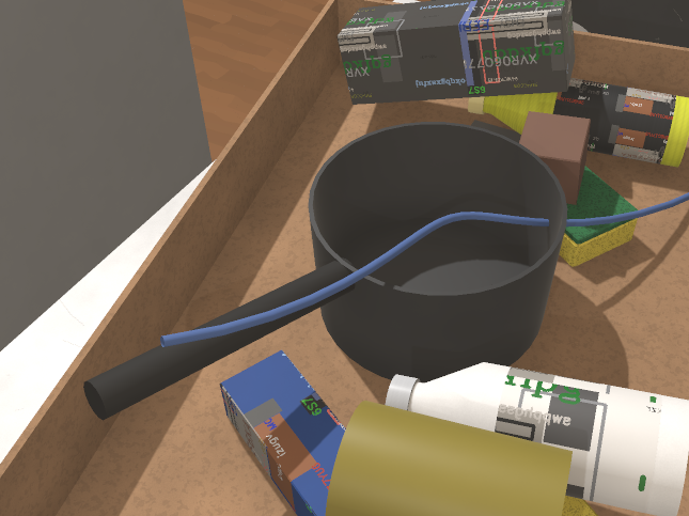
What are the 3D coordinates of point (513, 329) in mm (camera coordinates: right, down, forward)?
(109, 46, 550)

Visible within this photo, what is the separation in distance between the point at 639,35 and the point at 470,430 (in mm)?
668

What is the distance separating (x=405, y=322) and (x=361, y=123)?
0.300m

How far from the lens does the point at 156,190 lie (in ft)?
4.144

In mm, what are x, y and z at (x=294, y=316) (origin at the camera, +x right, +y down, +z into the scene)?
(-29, 34, 499)

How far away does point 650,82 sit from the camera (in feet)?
2.464

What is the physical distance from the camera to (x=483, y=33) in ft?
2.228

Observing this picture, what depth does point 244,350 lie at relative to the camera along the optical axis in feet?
1.970

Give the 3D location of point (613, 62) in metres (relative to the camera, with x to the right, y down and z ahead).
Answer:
(0.239, -0.173, 0.749)

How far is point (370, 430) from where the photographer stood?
408 millimetres

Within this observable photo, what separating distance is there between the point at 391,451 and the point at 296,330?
22.3 cm

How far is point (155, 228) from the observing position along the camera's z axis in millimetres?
695

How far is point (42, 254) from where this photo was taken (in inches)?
43.61

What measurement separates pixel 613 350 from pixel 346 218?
0.215 meters

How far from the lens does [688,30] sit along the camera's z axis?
2.941ft

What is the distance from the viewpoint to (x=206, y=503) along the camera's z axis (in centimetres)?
52.0
